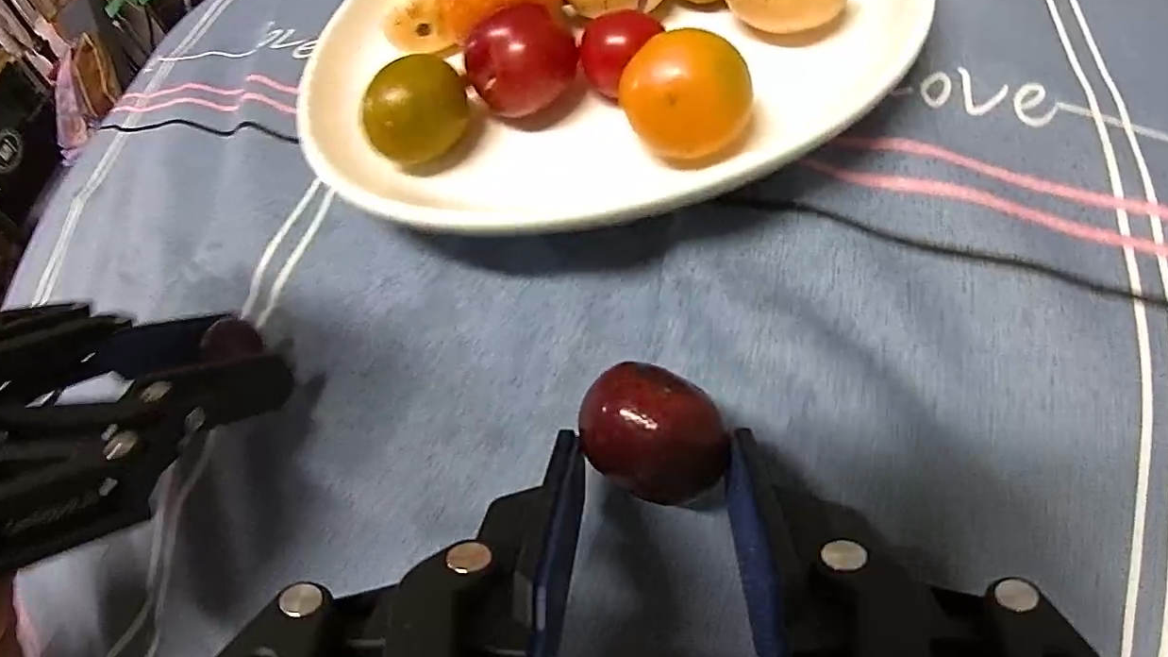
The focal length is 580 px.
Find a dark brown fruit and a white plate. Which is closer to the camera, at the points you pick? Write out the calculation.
Dark brown fruit: pixel (653, 431), depth ≈ 11.0 cm
White plate: pixel (579, 171), depth ≈ 17.8 cm
Compare the depths: 11.0 < 17.8
Closer: dark brown fruit
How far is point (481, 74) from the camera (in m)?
0.174
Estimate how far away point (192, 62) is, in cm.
31.3
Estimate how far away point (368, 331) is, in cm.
17.2
